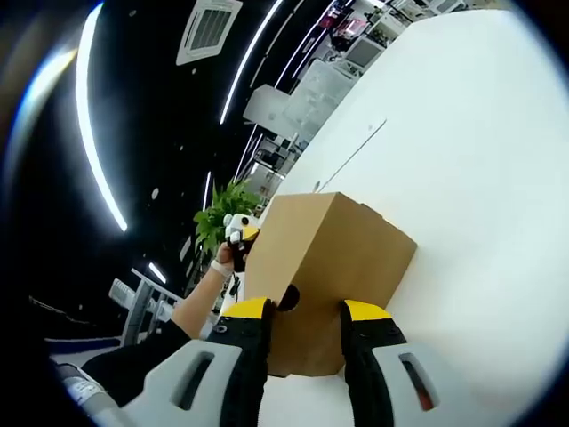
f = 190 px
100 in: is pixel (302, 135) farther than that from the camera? no
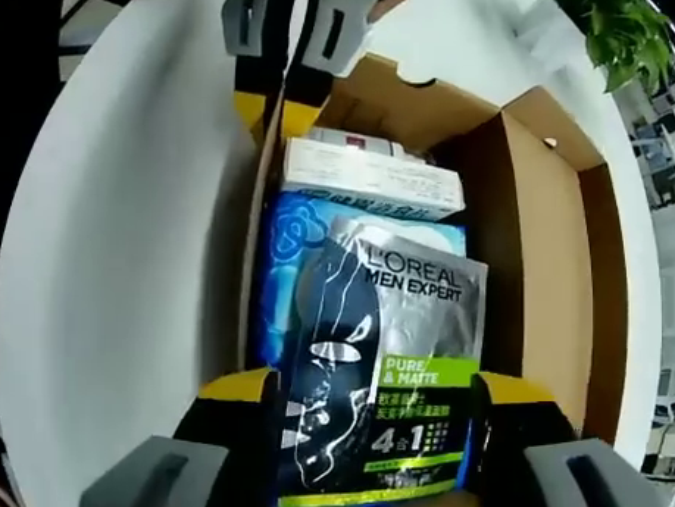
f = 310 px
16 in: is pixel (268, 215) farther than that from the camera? no
